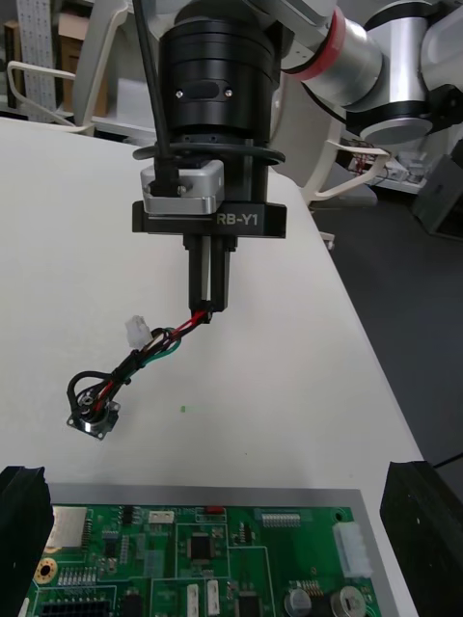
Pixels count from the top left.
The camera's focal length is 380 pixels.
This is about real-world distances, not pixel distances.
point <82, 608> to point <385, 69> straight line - 49 cm
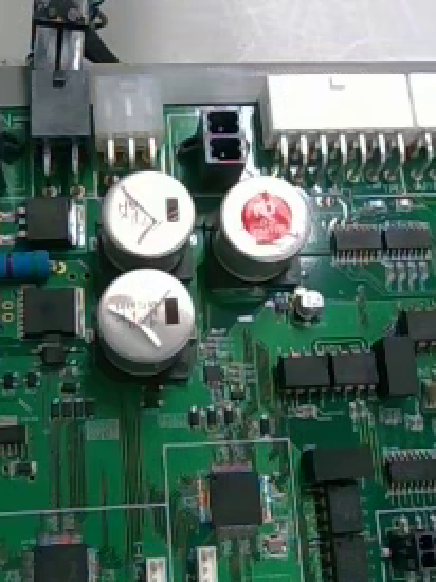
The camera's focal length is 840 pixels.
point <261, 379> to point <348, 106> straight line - 6 cm
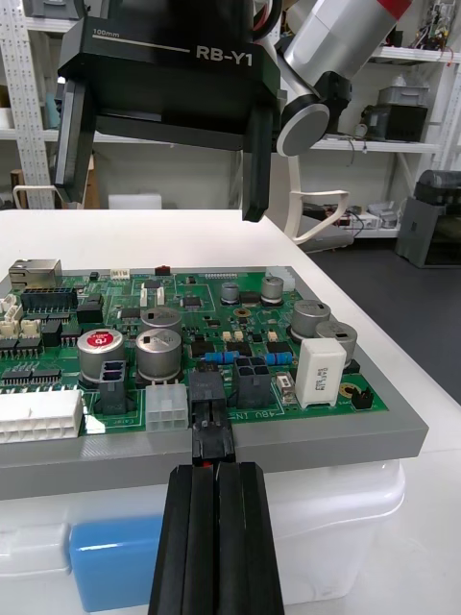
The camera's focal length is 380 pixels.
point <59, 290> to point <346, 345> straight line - 15 cm
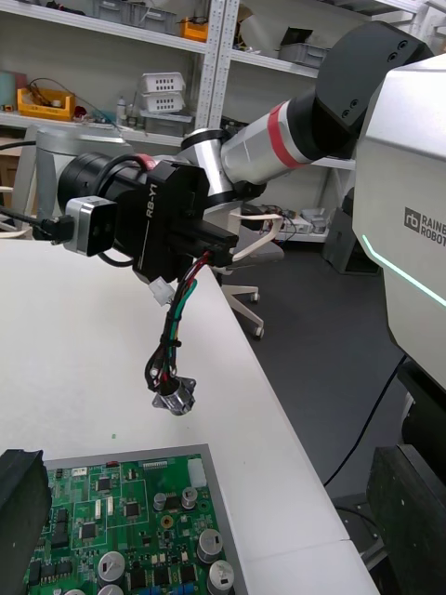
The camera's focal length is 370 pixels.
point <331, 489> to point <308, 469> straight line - 111 cm
